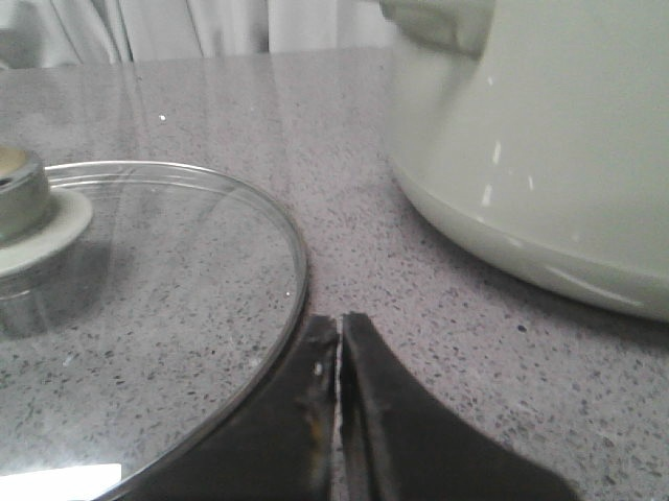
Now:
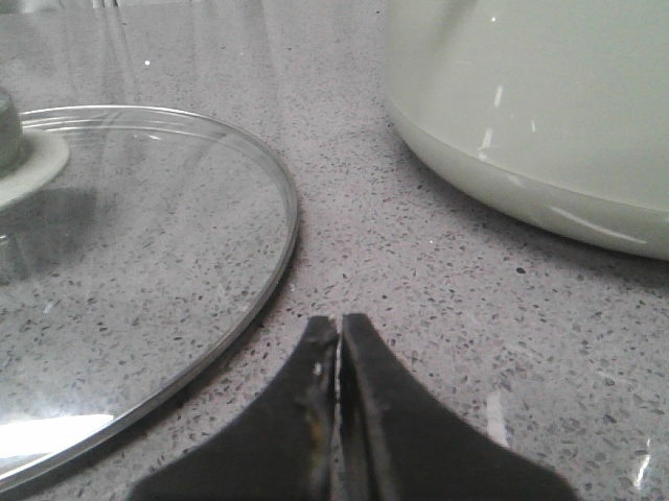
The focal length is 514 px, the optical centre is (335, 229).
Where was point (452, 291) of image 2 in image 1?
[455, 348]
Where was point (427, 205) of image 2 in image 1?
[430, 261]
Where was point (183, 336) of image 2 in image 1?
[197, 391]
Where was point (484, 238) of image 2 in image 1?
[486, 295]
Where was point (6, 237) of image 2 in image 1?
[29, 292]
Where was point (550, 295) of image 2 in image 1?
[550, 354]
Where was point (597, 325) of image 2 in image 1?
[596, 384]
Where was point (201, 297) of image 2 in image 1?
[214, 352]
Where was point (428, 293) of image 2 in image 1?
[432, 350]
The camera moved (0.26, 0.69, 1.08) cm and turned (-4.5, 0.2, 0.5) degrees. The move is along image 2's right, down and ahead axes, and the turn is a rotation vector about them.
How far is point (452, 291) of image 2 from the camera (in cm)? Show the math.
In image 1: (455, 348)
Lens distortion: small
With the camera's turn undone = (455, 348) rotated by (4.5, -0.2, -0.5) degrees = (452, 305)
Disparity in y = 305 - 291 = 14 px
Pixels from centre = 305 - 229 = 76 px
Depth = (focal length * move down - pixels from centre * move ahead) / disparity = (514 * 0.69 - 76 * 1.08) / 14 = (354.66 - 82.08) / 14 = 272.58 / 14 = 19.5 cm
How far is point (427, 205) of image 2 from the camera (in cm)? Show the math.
In image 1: (430, 261)
Lens distortion: small
With the camera's turn undone = (430, 261) rotated by (4.5, -0.2, -0.5) degrees = (428, 220)
Disparity in y = 220 - 205 = 15 px
Pixels from centre = 220 - 229 = -9 px
Depth = (focal length * move down - pixels from centre * move ahead) / disparity = (514 * 0.69 - (-9) * 1.08) / 15 = (354.66 - (-9.72)) / 15 = 364.38 / 15 = 24.3 cm
